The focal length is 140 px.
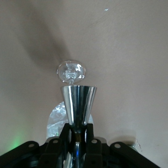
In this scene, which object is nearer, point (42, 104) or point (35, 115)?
point (42, 104)

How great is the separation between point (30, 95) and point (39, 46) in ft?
0.519

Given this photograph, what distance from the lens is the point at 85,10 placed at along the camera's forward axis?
234 millimetres

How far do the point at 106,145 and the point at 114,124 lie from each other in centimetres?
41.8

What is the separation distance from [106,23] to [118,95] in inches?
8.62

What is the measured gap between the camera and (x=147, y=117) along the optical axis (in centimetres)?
49.6

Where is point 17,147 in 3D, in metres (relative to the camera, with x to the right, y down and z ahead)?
(-0.053, 0.052, 0.109)

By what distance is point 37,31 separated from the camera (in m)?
0.255

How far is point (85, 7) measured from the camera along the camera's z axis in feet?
0.757

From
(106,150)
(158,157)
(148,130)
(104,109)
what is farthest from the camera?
(158,157)

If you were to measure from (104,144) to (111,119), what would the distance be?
38.7cm

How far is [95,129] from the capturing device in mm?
536

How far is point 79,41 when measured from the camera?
272 mm

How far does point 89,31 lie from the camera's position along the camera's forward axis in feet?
0.856

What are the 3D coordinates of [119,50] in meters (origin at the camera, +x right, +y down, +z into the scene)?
(0.078, -0.074, 0.292)

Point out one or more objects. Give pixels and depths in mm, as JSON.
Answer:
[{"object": "cup", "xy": [78, 103], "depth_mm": 141}]

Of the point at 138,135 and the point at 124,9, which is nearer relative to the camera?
the point at 124,9

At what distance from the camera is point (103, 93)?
0.388 metres
